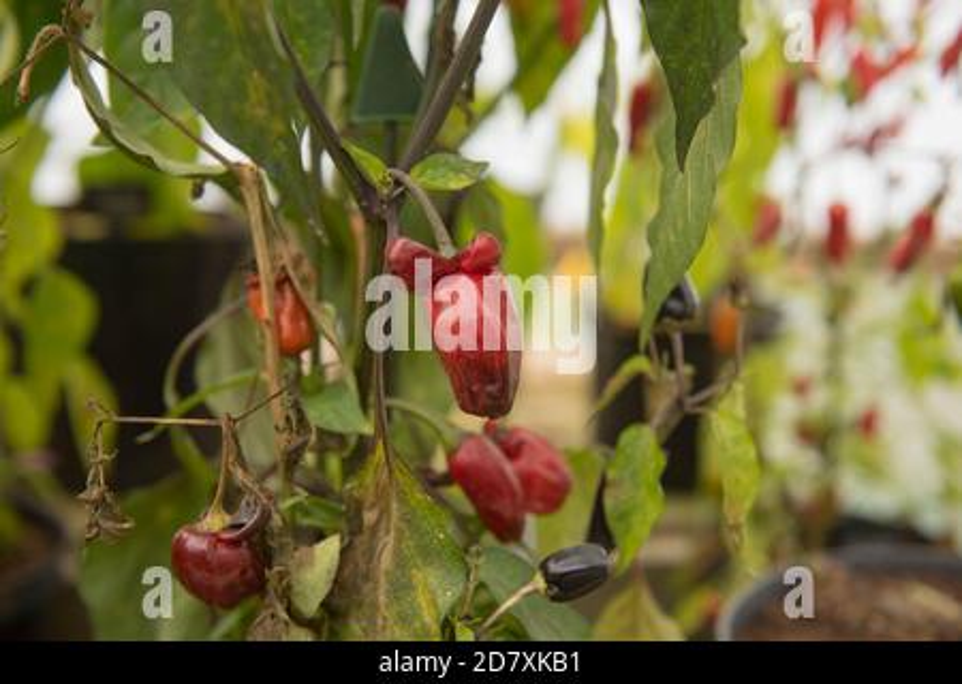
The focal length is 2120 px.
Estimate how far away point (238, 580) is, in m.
0.536
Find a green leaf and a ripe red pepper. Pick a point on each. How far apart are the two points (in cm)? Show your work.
Green leaf: at (687, 195), depth: about 52.0 cm
Ripe red pepper: at (469, 321), depth: about 48.2 cm
Difference across the image: about 6.2 cm
Depth difference = 52.0 - 48.2 = 3.8 cm
Straight-line distance = sqrt(difference across the image^2 + depth difference^2) = sqrt(6.2^2 + 3.8^2) = 7.3 cm
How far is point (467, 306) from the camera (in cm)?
48.1
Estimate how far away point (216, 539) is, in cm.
53.1
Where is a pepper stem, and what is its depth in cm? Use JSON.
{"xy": [426, 212], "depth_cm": 48.3}
